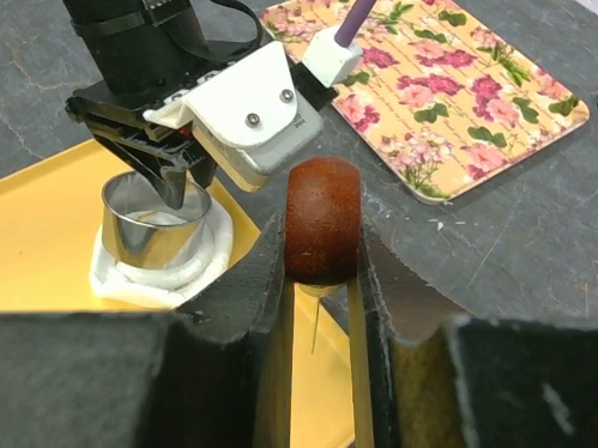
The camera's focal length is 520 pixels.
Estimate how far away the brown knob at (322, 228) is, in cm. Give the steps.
Real size ~ 2.6 cm
Endpoints: (319, 287), (327, 157)
Size in the image = sqrt((327 - 319)**2 + (287 - 157)**2) = 130 px
Depth = focal length * real size / size in the image = 520 * 2.6 / 130 = 10.4 cm
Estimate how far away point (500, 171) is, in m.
0.443
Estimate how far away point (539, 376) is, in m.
0.032
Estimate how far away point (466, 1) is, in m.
0.622
